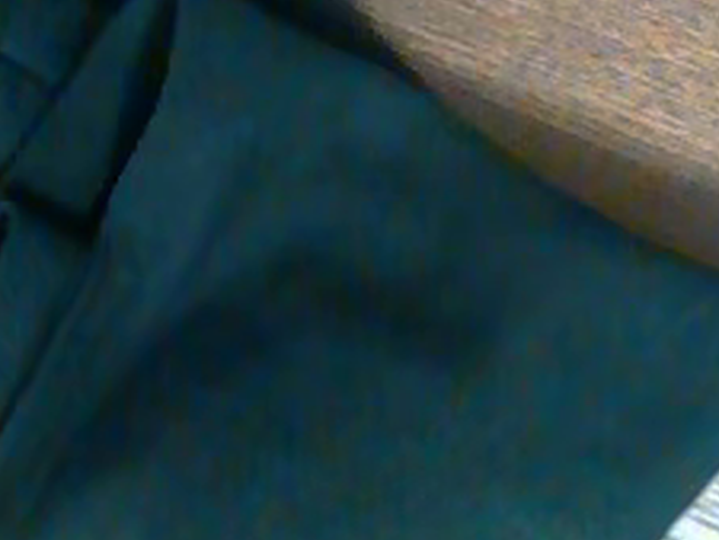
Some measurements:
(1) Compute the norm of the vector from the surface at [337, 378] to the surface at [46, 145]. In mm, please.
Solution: In the real scene, the surface at [337, 378] and the surface at [46, 145] are separated by 81 millimetres, point to point.
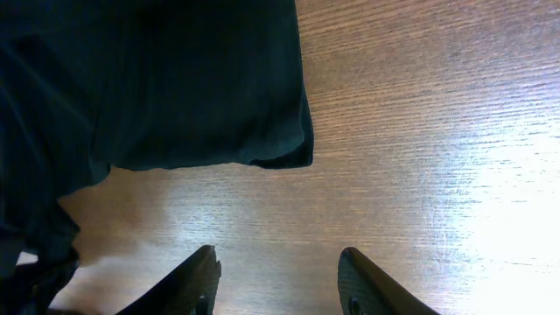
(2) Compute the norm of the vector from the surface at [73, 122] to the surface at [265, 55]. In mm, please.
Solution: In the real scene, the surface at [73, 122] and the surface at [265, 55] are separated by 179 millimetres, point to point.
